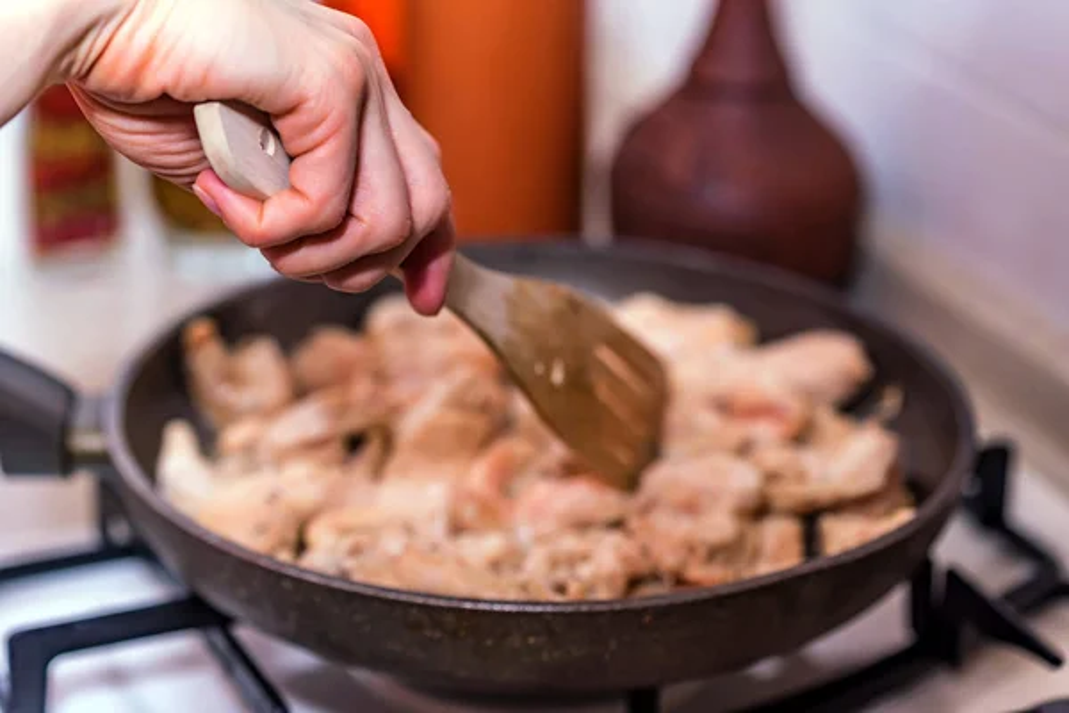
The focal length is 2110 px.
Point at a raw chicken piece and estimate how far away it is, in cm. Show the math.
Pixel: (432, 574)
Edges: (350, 562), (515, 587)
Size in the image = √((515 - 350)² + (587 - 562)²) = 167 px
True size ≈ 5.2 cm
Distance from the camera = focal length × true size / size in the image = 2110 × 5.2 / 167 = 65.7 cm
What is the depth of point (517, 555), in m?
0.684
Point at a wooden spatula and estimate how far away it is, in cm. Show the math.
Pixel: (508, 319)
Edges: (195, 109), (658, 430)
Size in the image = √((658 - 195)² + (430 - 109)²) = 563 px
True size ≈ 18.6 cm
Distance from the camera = focal length × true size / size in the image = 2110 × 18.6 / 563 = 69.7 cm
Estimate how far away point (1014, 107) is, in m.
0.896
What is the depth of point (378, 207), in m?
0.553
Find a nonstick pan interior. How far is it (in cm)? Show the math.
Pixel: (556, 630)
Edges: (136, 516), (955, 487)
Size in the image = √((955 - 136)² + (516 - 487)²) = 820 px
True size ≈ 24.4 cm
Distance from the camera = focal length × true size / size in the image = 2110 × 24.4 / 820 = 62.8 cm
